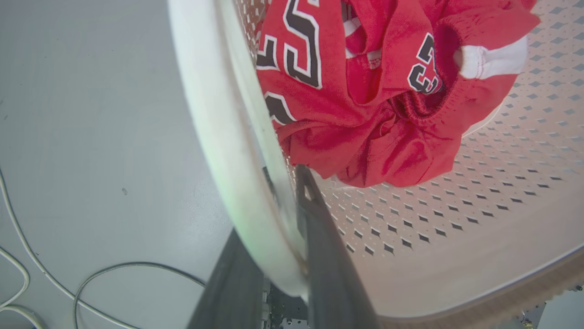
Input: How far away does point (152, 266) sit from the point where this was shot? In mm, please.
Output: 438 millimeters
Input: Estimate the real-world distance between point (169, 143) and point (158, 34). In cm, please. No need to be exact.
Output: 20 centimeters
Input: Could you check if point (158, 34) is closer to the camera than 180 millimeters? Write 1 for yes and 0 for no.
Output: 0
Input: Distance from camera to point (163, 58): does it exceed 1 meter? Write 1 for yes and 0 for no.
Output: 0
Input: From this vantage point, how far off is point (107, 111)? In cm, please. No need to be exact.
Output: 41 centimeters
